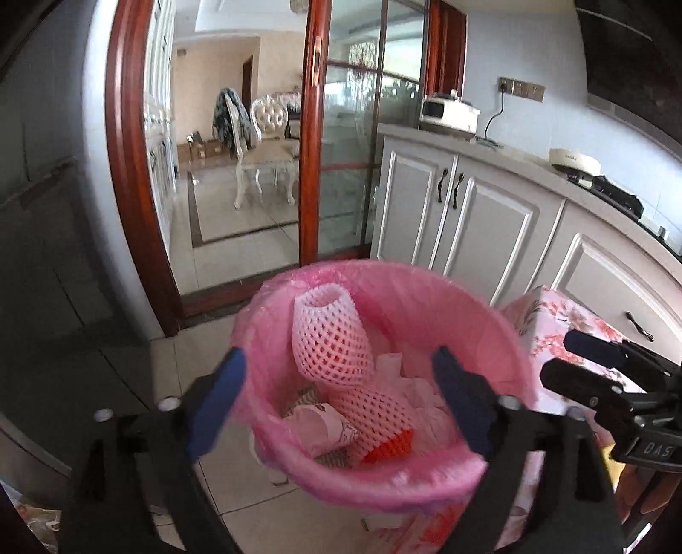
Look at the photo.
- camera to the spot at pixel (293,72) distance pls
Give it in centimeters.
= 346.1
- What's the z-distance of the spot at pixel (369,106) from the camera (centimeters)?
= 105.2
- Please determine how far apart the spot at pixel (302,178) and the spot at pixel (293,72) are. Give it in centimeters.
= 404.0
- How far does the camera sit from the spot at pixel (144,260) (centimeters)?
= 77.8
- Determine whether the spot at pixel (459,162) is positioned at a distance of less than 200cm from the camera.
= Yep
